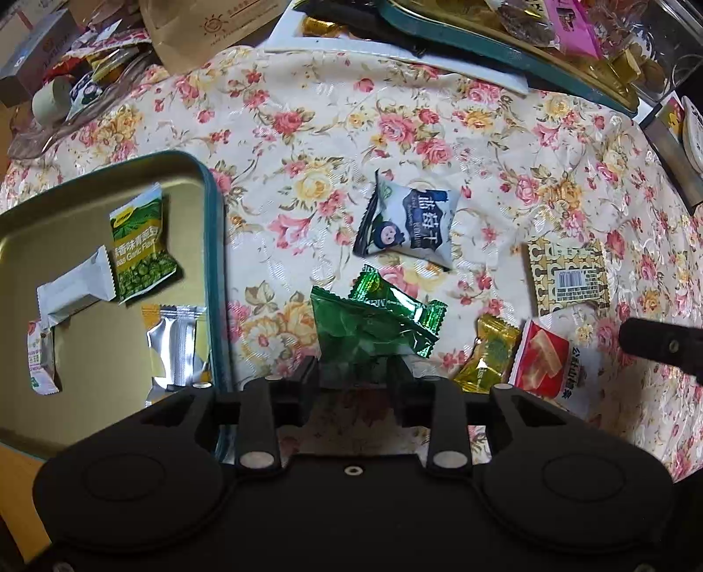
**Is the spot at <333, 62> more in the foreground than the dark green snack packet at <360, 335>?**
nope

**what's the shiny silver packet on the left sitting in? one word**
Tray

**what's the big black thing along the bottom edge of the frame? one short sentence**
It's a two-fingered gripper.

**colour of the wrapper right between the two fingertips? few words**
Green

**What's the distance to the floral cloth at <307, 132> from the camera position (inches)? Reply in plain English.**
The camera is 8.3 inches from the floral cloth at <307, 132>.

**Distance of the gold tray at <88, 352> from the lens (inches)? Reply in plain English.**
Somewhere near 6.9 inches.

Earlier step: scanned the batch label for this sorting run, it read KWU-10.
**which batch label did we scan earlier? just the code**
KWU-10

